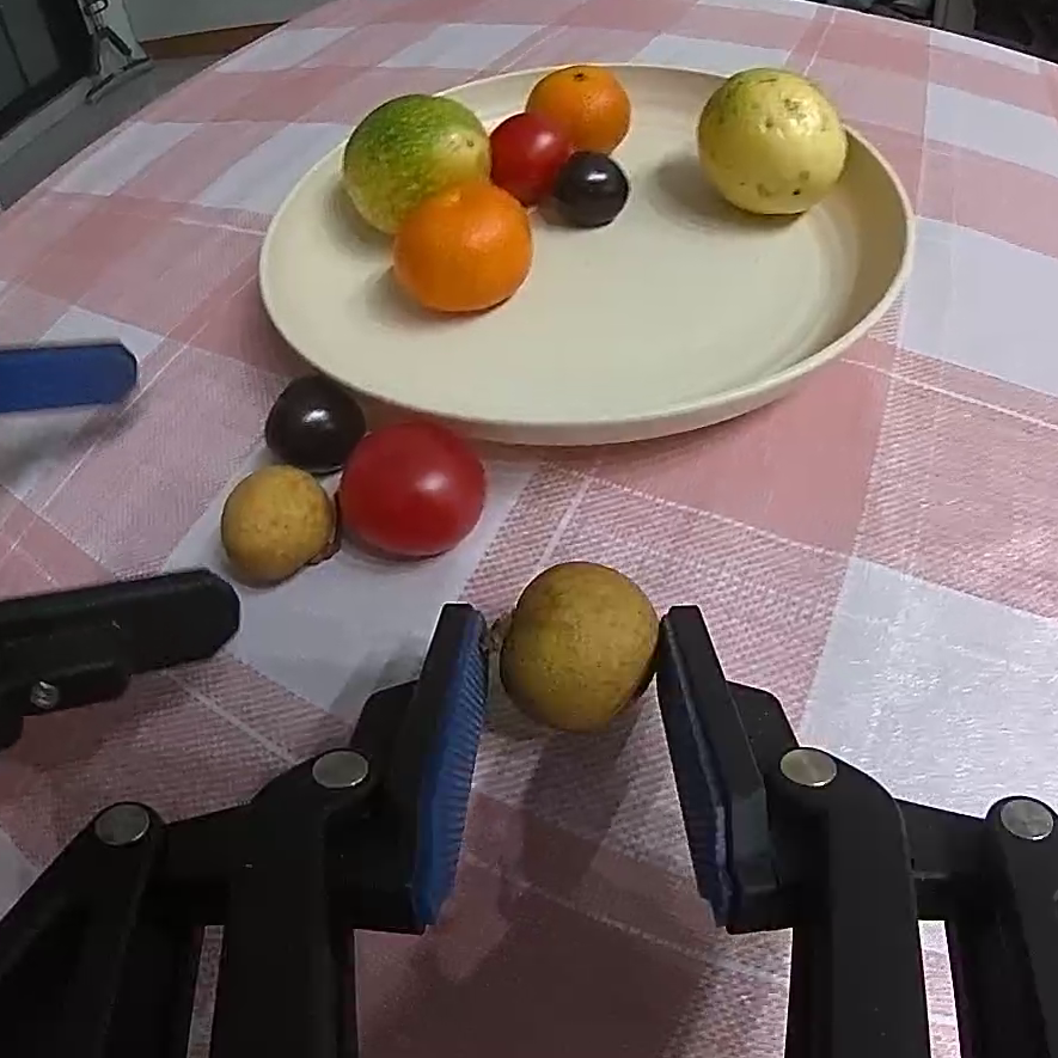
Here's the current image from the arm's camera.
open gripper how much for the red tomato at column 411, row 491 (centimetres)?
I'd estimate 3.1 centimetres.

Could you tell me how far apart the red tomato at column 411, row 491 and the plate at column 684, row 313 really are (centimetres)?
Somewhere around 9.9 centimetres.

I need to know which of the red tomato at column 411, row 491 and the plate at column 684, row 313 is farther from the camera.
It would be the plate.

